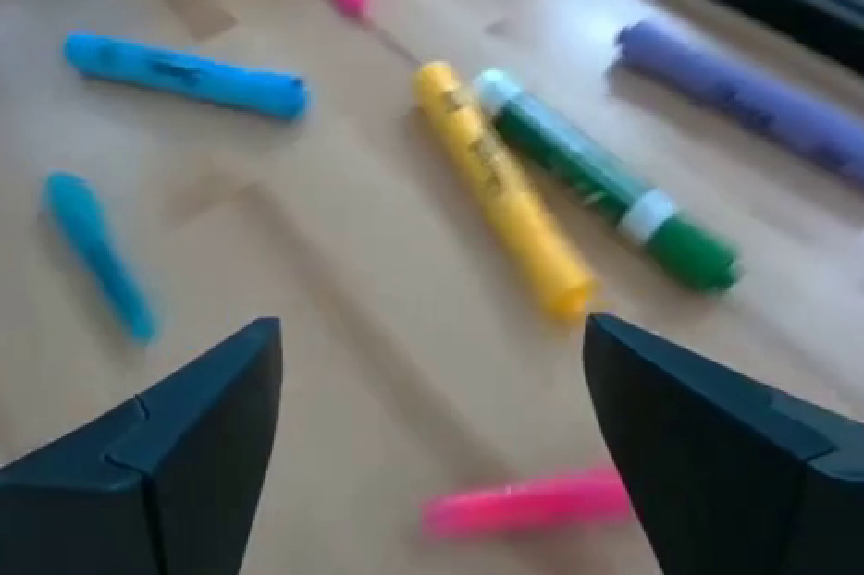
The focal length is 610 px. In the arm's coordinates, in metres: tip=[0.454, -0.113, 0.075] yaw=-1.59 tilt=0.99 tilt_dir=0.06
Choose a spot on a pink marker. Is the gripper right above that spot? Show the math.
Pink marker: at (526, 503)
Going straight down, the gripper lands at: (458, 475)
Error right in the picture: about 0.018 m
Error up in the picture: about -0.010 m
Picture right, in the arm's axes = (cos(yaw), sin(yaw)) = (cos(-1.59), sin(-1.59)) = (-0.019, -1.000)
Picture up, in the arm's axes = (-sin(yaw), cos(yaw)) = (1.000, -0.019)
Move = error right * picture right + error up * picture up = 0.018 * (-0.019, -1.000) + (-0.010) * (1.000, -0.019) = (-0.010, -0.018) m
Goal = tip + move = (0.454, -0.113) + (-0.010, -0.018) = (0.444, -0.131) m
Distance to move = sqrt((-0.010)^2 + (-0.018)^2) = 0.021 m
Lined up (within 0.02 m)? 0.021 >= 0.02, so no
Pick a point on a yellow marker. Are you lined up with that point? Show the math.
Yellow marker: at (502, 195)
Going straight down, the gripper lands at: (458, 475)
Error right in the picture: about 0.022 m
Error up in the picture: about 0.090 m
Picture right, in the arm's axes = (cos(yaw), sin(yaw)) = (cos(-1.59), sin(-1.59)) = (-0.019, -1.000)
Picture up, in the arm's axes = (-sin(yaw), cos(yaw)) = (1.000, -0.019)
Move = error right * picture right + error up * picture up = 0.022 * (-0.019, -1.000) + 0.090 * (1.000, -0.019) = (0.090, -0.024) m
Goal = tip + move = (0.454, -0.113) + (0.090, -0.024) = (0.544, -0.137) m
Distance to move = sqrt(0.090^2 + (-0.024)^2) = 0.093 m
Lined up (within 0.02 m)? 0.093 >= 0.02, so no
